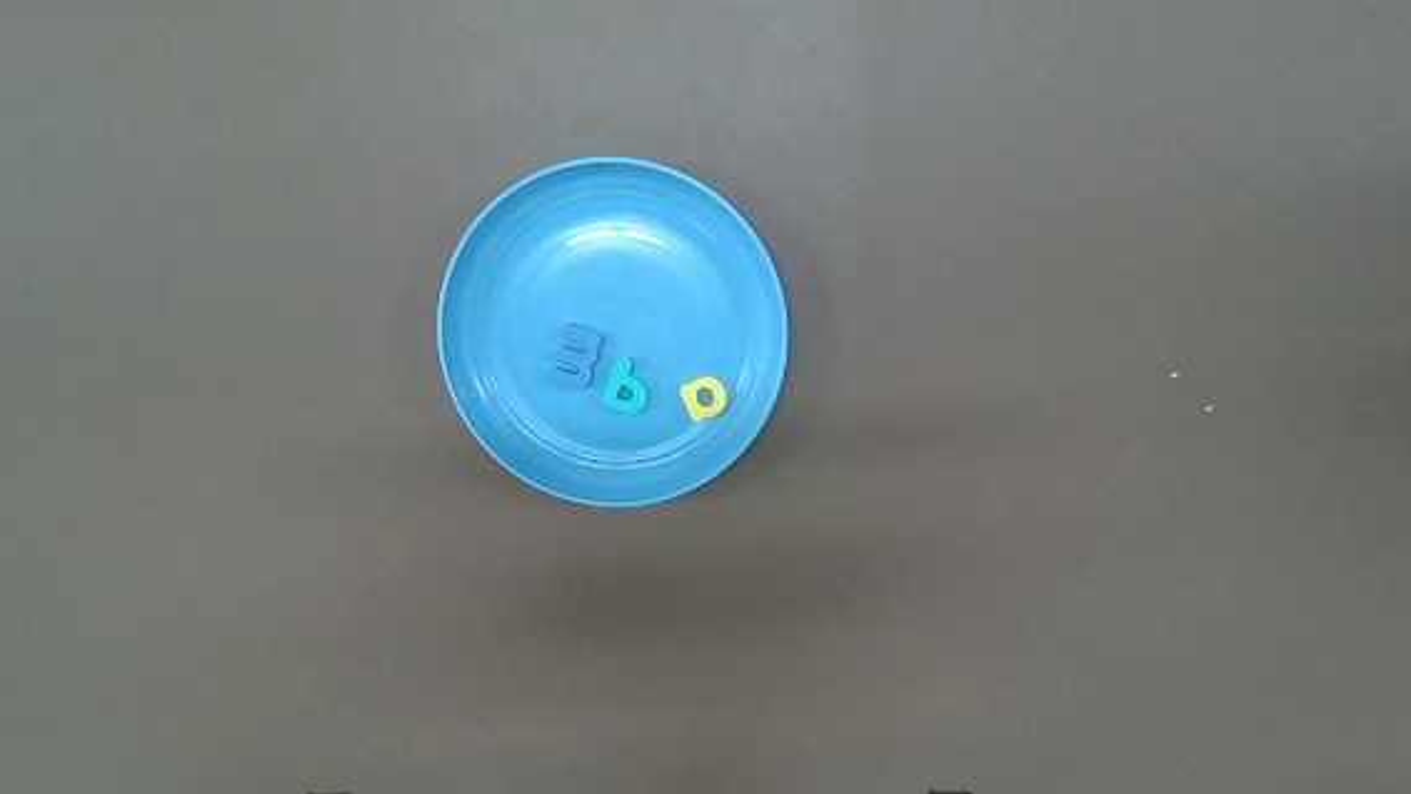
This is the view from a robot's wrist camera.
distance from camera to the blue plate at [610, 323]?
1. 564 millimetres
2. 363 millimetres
1.

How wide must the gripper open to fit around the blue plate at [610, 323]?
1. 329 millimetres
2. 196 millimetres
2.

